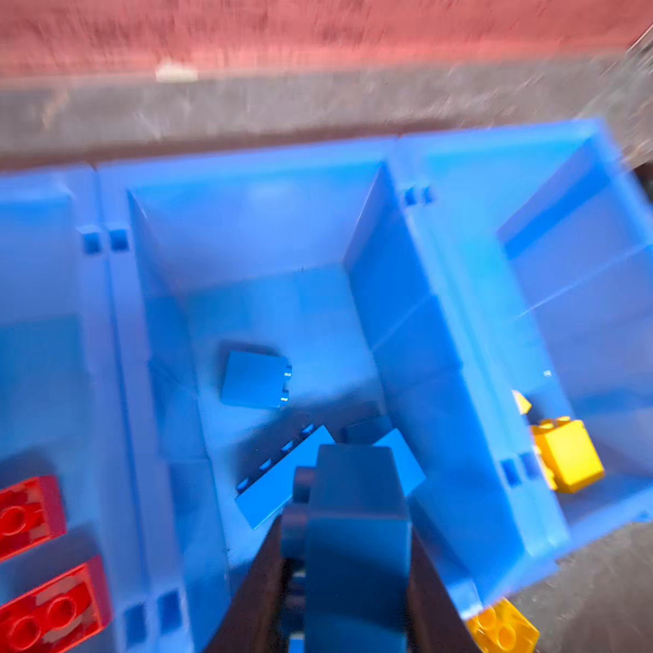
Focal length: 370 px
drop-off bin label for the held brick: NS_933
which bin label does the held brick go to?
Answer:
The held brick goes to NS_933.
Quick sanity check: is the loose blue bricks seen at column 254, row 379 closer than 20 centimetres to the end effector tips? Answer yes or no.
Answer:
yes
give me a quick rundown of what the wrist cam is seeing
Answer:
The camera looks down on a row of blue plastic bins holding toy bricks sorted by colour, with red on the left, blue in the middle and yellow on the right. The dark gripper is holding a blue brick over the middle bin. A grey surface and a reddish band are visible behind the bins.
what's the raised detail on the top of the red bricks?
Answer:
round studs
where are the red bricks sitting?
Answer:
They're in the left-hand blue bin.
